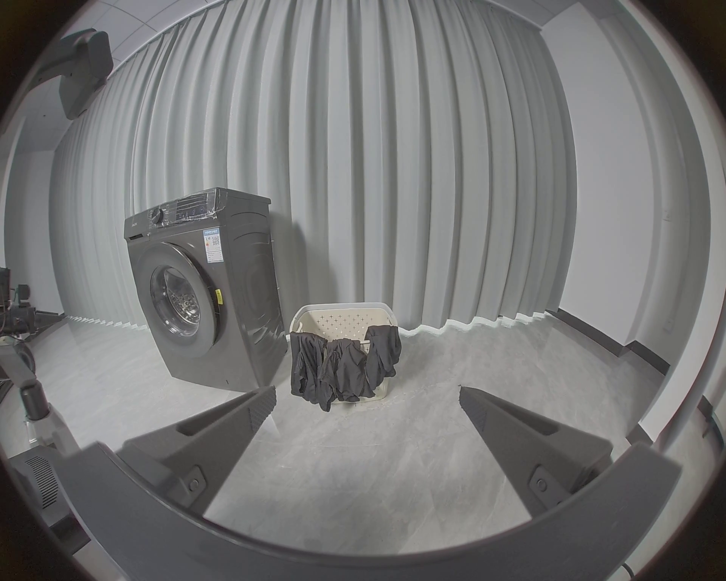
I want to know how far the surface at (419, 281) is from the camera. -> That's 1.172 m.
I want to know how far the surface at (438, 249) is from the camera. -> That's 1.131 m.
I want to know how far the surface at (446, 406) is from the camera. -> That's 0.697 m.
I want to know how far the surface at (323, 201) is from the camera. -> That's 1.040 m.
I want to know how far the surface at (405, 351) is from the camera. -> That's 1.085 m.
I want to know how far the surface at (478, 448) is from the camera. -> That's 0.499 m.
